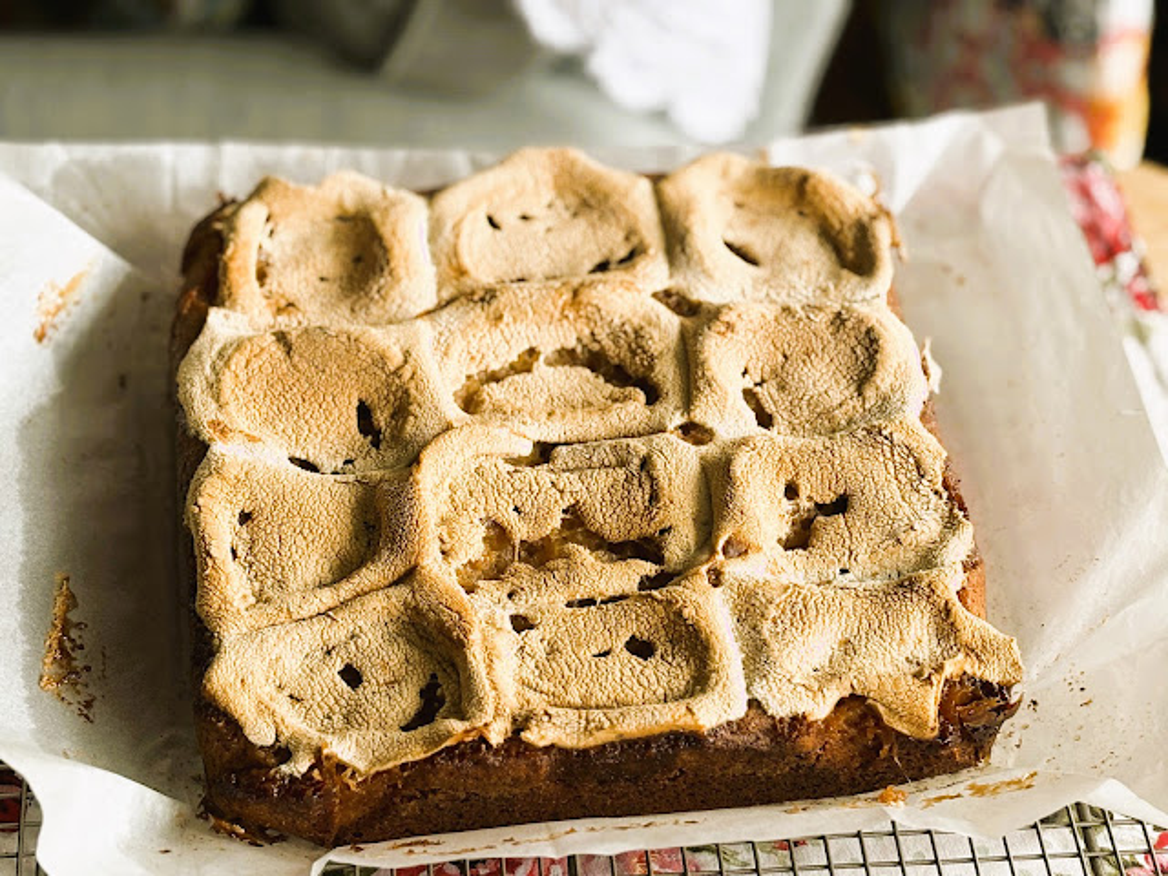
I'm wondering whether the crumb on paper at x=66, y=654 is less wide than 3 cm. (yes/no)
yes
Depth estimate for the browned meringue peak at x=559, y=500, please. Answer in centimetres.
54.9 cm
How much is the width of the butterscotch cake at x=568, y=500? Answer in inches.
7.8 in
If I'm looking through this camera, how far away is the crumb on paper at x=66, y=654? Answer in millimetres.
558 mm
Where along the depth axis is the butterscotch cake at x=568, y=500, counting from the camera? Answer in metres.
0.549 m
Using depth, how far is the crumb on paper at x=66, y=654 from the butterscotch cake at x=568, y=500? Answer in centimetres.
13.3 cm
